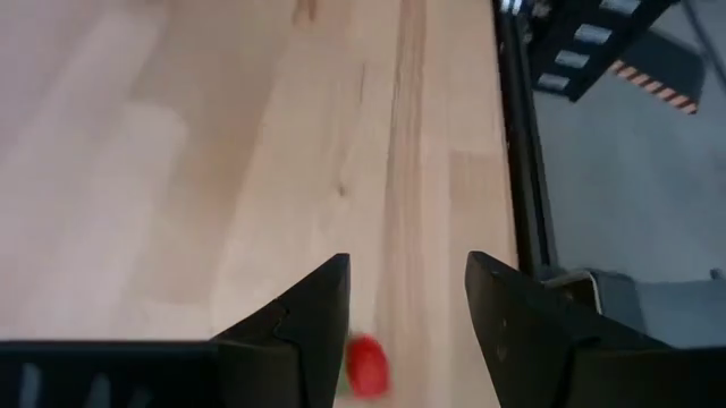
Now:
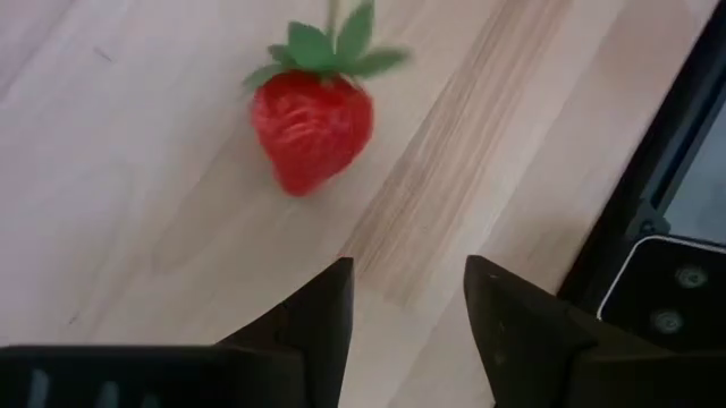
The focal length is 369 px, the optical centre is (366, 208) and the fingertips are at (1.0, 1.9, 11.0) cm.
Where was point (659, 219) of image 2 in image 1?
[555, 268]
